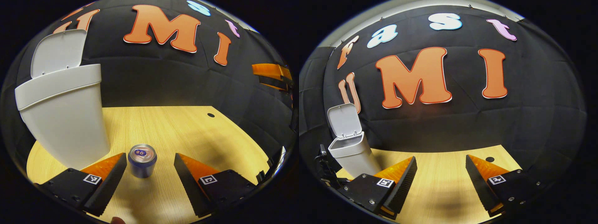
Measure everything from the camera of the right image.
Could you estimate how far the spot at (457, 47) is from the camera?
(A) 187 millimeters
(B) 296 millimeters
(C) 741 millimeters
(D) 468 millimeters
Answer:
D
Could you estimate how far the spot at (413, 66) is from the camera?
(A) 134 millimeters
(B) 254 millimeters
(C) 483 millimeters
Answer:
C
Could you estimate how far the spot at (515, 88) is from the camera?
(A) 255 millimeters
(B) 2654 millimeters
(C) 1216 millimeters
(D) 557 millimeters
Answer:
D
Could you estimate how far the spot at (409, 94) is from the camera?
(A) 333 millimeters
(B) 532 millimeters
Answer:
B
